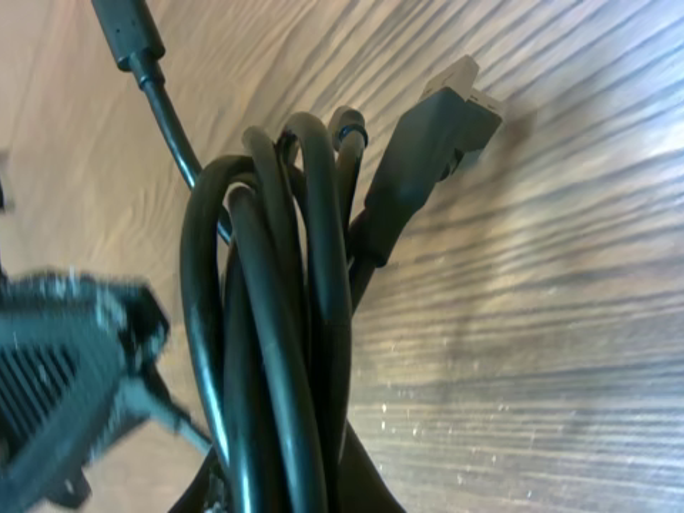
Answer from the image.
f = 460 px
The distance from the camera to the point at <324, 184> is 8.1 cm.
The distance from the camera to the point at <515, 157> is 17.6 cm.
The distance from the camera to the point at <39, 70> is 53.9 cm.
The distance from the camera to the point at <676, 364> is 15.6 cm.
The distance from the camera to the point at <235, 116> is 28.6 cm.
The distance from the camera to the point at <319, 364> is 6.9 cm.
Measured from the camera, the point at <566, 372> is 17.9 cm away.
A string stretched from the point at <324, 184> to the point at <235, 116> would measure 22.7 cm.
